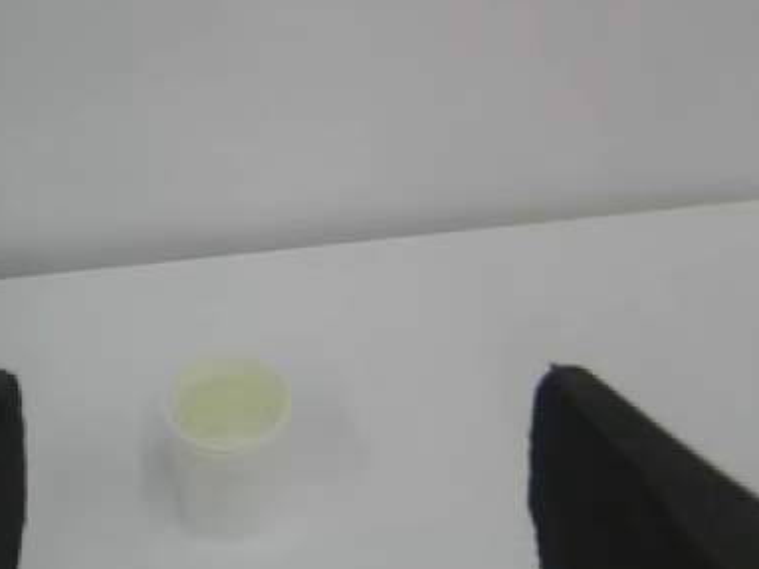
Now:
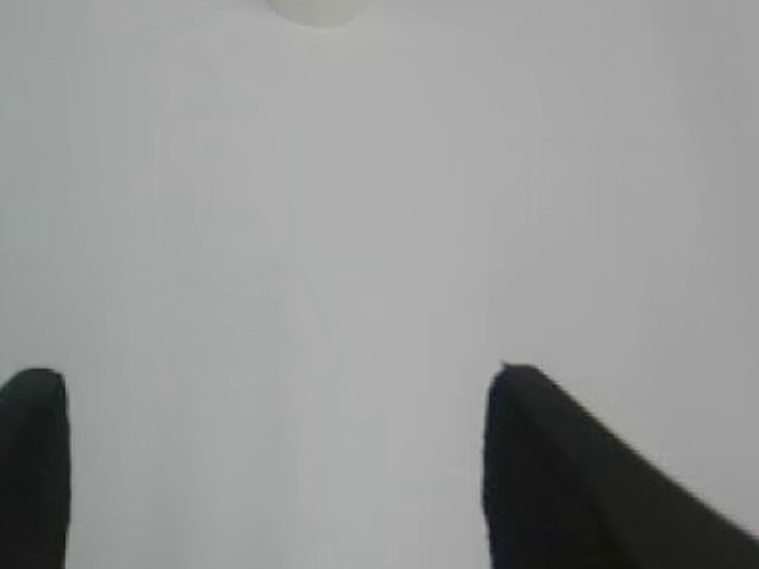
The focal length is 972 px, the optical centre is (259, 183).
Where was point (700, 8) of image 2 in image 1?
hidden
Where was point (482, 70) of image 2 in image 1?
[403, 556]
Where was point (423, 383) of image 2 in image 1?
out of view
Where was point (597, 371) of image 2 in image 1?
out of view
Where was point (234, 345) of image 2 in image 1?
out of view
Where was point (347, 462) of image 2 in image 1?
out of view
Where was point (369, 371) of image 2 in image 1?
out of view
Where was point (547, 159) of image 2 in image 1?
out of view
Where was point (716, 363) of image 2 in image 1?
out of view
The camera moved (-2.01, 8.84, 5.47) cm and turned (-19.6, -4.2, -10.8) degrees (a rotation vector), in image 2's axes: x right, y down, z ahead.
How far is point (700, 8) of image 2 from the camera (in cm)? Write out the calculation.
Same point in image 1: hidden, so can't triangulate
Depth by eye: about 55.0 cm
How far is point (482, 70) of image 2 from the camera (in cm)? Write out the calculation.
Same point in image 1: (403, 556)
Lens distortion: small
Corrected for the turn = (403, 556) rotated by (19.6, 4.2, 10.8) degrees = (426, 236)
Shift in y = 236 - 70 = 166 px
Pixels from centre = 236 - 183 = 53 px
Depth = (focal length * move down - pixels from centre * move ahead) / shift = (972 * 8.84 - 53 * 5.47) / 166 = (8592.48 - 289.91) / 166 = 8302.57 / 166 = 50.0 cm
